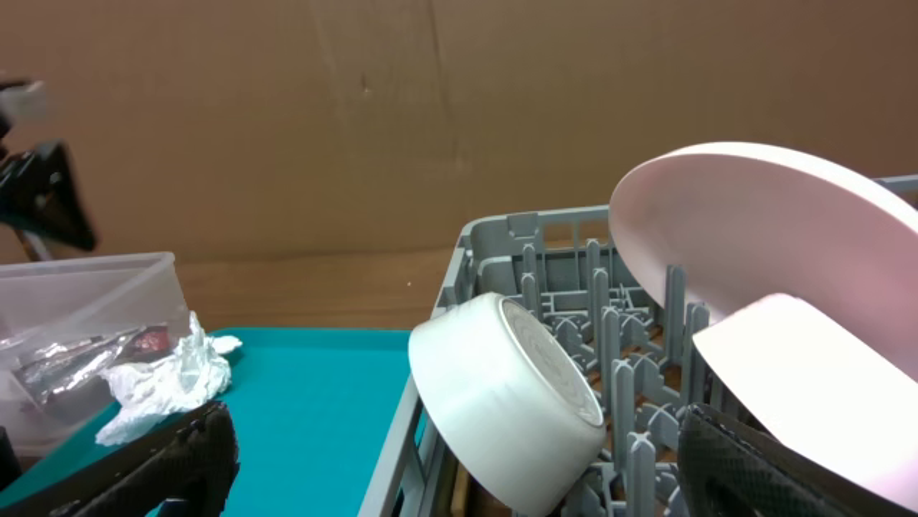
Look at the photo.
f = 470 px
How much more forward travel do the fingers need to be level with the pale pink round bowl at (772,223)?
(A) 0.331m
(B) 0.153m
B
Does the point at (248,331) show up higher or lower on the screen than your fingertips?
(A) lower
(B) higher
B
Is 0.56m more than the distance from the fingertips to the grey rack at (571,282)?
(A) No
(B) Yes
B
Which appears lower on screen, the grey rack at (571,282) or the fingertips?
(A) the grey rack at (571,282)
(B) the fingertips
B
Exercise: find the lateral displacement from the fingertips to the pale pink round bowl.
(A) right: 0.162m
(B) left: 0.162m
A
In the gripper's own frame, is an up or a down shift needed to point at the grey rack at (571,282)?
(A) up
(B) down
B
